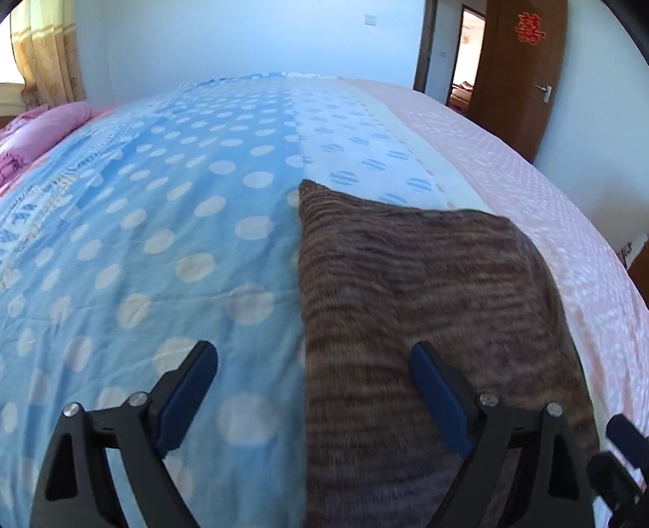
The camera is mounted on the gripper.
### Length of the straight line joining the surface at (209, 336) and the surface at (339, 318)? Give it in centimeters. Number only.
7.9

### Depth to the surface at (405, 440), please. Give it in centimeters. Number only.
8.2

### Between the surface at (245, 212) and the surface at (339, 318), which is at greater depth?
surface at (245, 212)

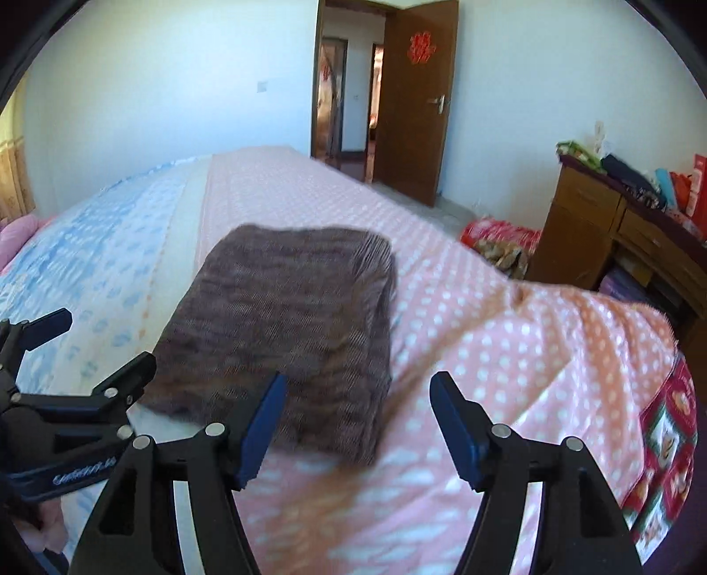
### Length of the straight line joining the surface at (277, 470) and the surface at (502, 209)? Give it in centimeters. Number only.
200.8

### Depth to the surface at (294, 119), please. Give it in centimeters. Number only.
187.2

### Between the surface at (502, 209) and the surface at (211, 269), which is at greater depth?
surface at (502, 209)

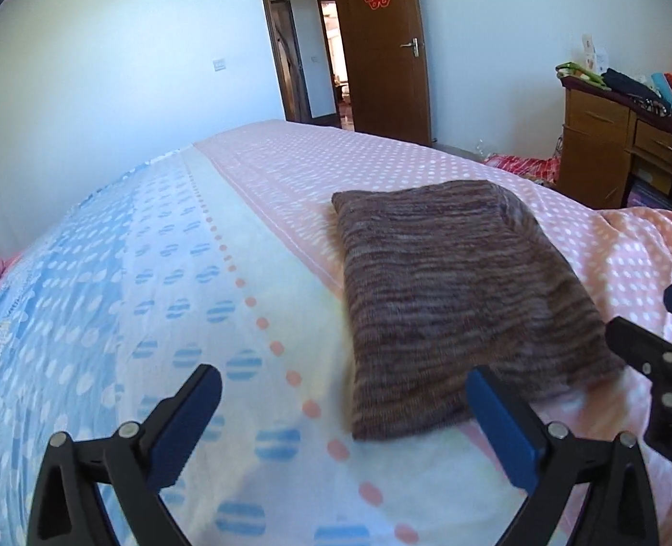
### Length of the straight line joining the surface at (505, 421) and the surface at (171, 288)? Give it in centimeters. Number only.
33.5

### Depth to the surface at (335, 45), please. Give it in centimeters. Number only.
335.0

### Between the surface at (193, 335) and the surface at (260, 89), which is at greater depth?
surface at (260, 89)

